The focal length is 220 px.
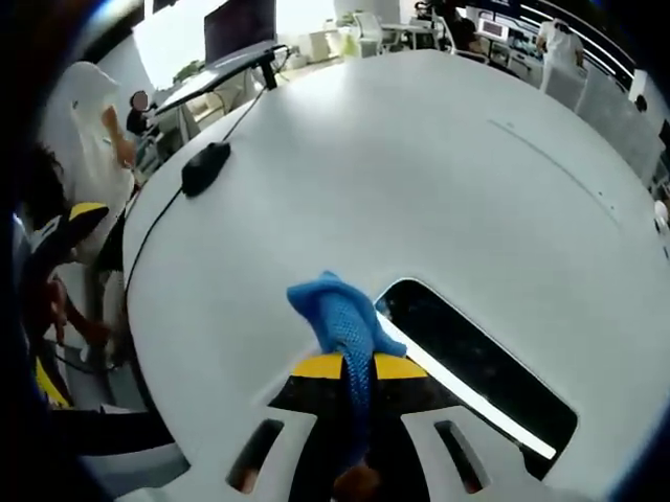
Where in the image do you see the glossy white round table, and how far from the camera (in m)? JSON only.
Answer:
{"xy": [419, 178], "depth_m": 0.201}

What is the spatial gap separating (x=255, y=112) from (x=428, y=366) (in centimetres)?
48.0

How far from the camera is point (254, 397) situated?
0.415ft

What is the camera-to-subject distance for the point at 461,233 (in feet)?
0.550

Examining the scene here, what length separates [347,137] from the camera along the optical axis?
9.71 inches

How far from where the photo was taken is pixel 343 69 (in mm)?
421

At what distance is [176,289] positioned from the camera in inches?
6.98

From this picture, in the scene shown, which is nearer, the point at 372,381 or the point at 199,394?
the point at 372,381

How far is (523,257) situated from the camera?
149mm

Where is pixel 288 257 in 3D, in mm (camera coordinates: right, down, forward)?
(-49, 1, 176)

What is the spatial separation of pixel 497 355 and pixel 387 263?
0.354ft

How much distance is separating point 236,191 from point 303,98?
25.4 cm

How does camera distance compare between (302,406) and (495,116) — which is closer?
(302,406)

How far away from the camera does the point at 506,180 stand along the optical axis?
7.51 inches

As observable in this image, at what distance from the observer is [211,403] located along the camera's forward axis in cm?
12.4

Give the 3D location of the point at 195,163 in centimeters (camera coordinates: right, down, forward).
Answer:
(-21.1, -12.8, 23.1)

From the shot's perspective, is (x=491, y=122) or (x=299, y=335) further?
(x=491, y=122)
